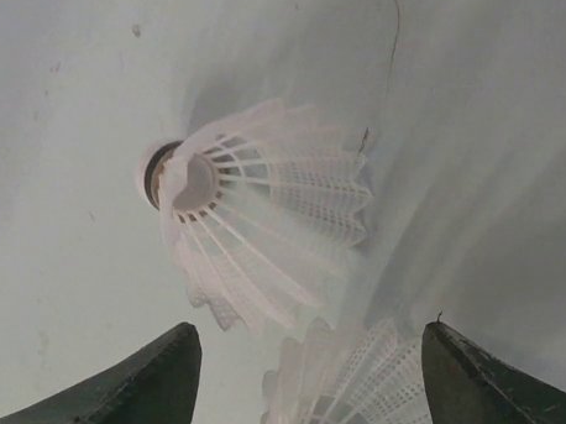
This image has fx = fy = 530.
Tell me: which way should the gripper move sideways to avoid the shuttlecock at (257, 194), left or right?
right
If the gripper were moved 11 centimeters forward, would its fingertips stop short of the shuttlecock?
nope
